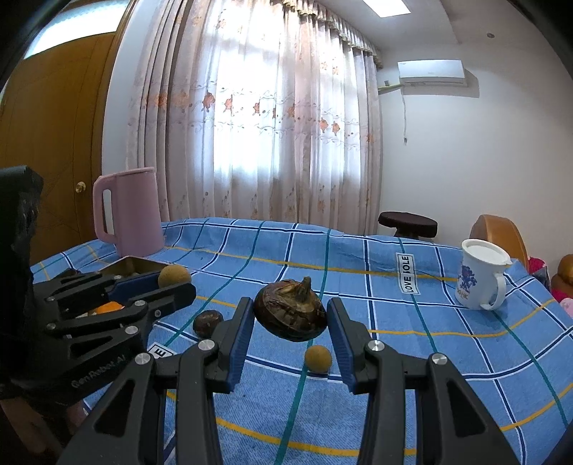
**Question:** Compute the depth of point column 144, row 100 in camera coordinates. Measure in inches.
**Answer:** ~28.6 inches

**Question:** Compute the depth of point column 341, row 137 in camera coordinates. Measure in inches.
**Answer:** ~70.7 inches

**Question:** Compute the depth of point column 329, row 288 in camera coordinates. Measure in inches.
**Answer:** ~13.7 inches

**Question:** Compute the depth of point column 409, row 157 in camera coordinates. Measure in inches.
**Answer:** ~80.8 inches

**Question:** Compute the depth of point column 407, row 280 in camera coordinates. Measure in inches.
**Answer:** ~14.1 inches

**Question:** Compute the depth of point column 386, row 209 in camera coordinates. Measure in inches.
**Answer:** ~93.6 inches

